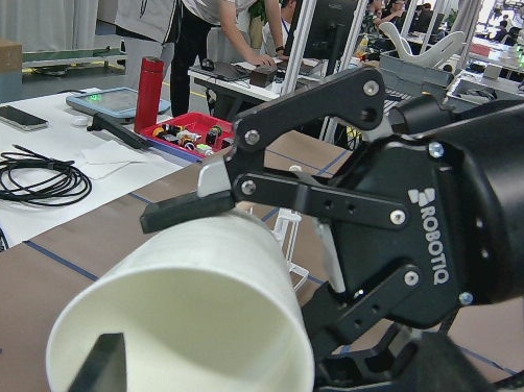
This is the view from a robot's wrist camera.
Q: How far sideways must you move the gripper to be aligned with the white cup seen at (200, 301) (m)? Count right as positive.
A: -0.027
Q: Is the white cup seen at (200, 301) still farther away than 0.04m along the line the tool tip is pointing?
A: no
